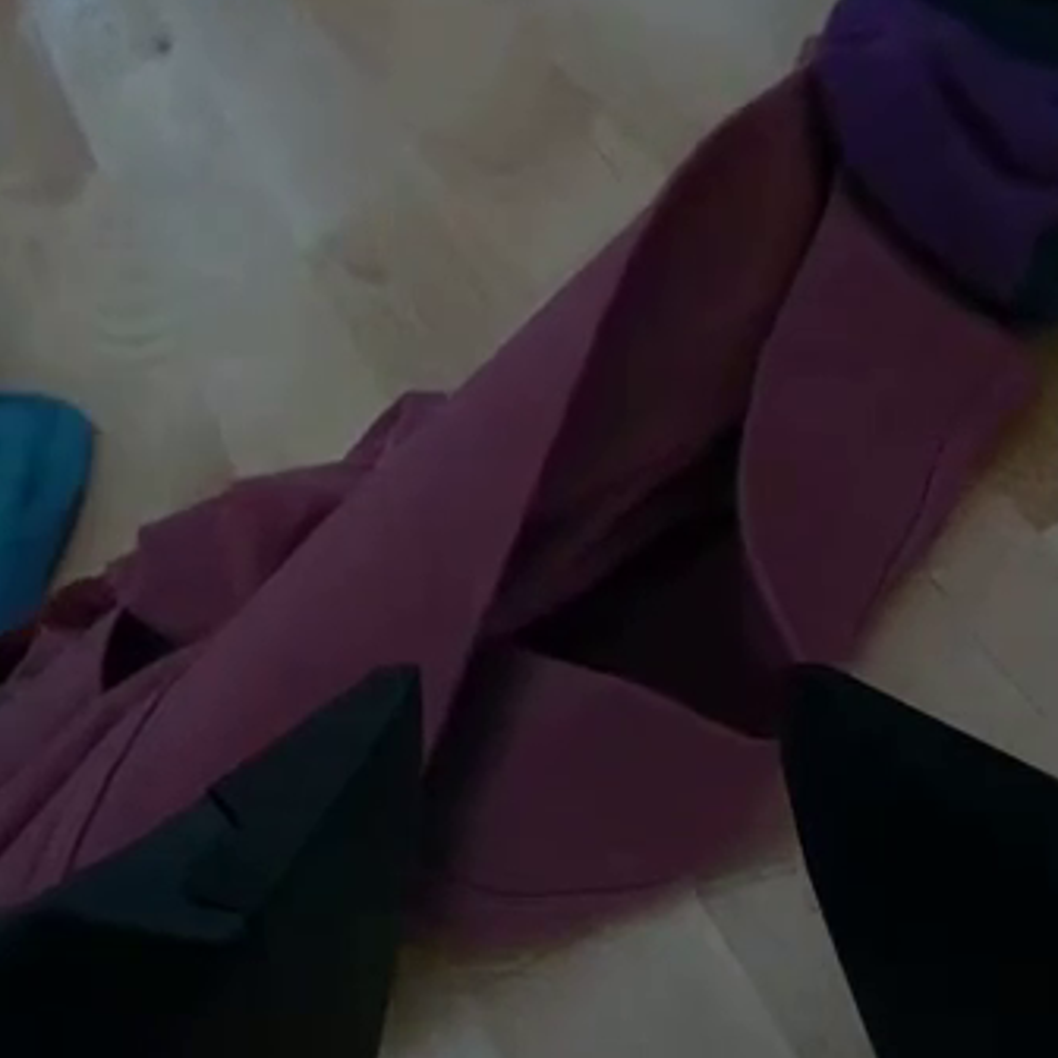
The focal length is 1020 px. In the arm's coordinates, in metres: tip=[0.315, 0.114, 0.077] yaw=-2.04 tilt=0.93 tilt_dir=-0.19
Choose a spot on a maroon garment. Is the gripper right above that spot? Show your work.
Maroon garment: pixel (602, 533)
Spot straight below the gripper: (710, 832)
Error right in the image ≈ -0.010 m
Error up in the image ≈ 0.046 m
Image right, in the arm's axes = (cos(yaw), sin(yaw)) = (cos(-2.04), sin(-2.04)) = (-0.452, -0.892)
Image up, in the arm's axes = (-sin(yaw), cos(yaw)) = (0.892, -0.452)
Move = error right * image right + error up * image up = -0.010 * (-0.452, -0.892) + 0.046 * (0.892, -0.452) = (0.046, -0.012) m
New position = tip + move = (0.315, 0.114) + (0.046, -0.012) = (0.361, 0.102) m
Length of the move = sqrt(0.046^2 + (-0.012)^2) = 0.048 m
Lined up (within 0.02 m)? 0.048 >= 0.02, so no
